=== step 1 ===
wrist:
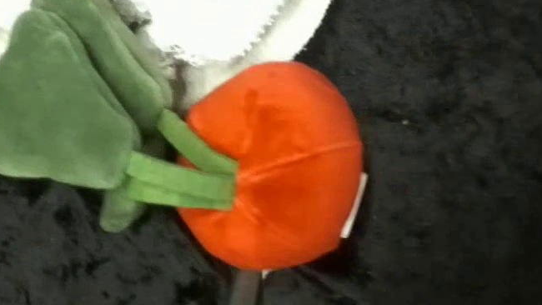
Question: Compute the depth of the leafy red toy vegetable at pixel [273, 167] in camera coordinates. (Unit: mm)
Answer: 219

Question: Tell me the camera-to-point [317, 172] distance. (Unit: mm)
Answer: 221

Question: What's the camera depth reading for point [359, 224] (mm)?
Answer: 288

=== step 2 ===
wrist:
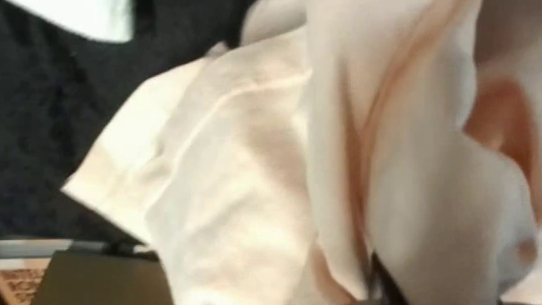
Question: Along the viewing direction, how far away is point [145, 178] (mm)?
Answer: 310

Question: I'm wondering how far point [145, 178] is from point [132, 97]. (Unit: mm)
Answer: 41

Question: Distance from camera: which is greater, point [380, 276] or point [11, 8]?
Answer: point [11, 8]

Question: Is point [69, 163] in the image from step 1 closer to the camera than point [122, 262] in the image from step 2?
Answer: Yes

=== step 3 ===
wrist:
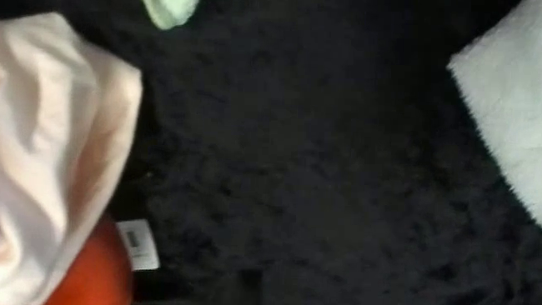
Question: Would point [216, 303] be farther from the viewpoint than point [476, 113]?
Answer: Yes

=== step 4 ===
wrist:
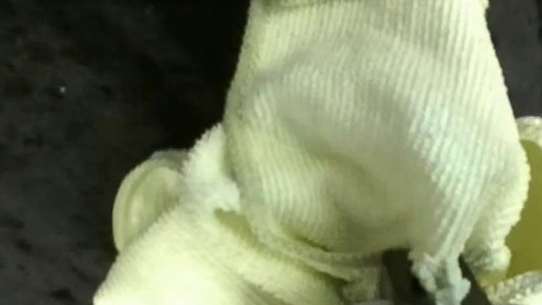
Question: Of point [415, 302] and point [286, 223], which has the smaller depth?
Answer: point [415, 302]

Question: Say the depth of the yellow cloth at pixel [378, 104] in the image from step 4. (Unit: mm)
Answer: 152

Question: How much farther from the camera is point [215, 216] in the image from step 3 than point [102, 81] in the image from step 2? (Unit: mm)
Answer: 54

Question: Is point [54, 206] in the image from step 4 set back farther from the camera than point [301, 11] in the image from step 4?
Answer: Yes

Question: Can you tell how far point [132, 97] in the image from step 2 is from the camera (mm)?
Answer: 301

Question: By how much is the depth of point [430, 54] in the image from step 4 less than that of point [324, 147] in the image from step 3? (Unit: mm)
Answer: 175

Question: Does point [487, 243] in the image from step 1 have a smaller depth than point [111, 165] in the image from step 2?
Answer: Yes

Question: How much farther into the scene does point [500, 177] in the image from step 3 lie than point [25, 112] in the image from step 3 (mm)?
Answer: 54

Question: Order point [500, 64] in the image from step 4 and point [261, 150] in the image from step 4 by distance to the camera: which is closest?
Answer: point [261, 150] in the image from step 4

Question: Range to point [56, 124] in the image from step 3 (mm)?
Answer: 269

